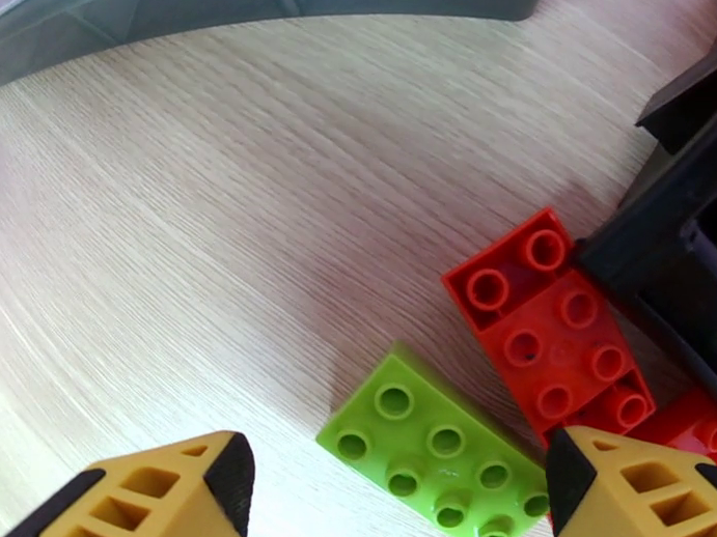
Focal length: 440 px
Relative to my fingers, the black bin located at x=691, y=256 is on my right.
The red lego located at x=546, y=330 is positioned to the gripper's right.
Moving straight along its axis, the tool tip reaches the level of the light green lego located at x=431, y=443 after 0.2 inches.
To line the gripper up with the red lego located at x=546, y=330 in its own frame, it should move 1.3 inches right and 0.8 inches up.
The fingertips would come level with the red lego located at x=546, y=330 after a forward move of 0.8 inches.
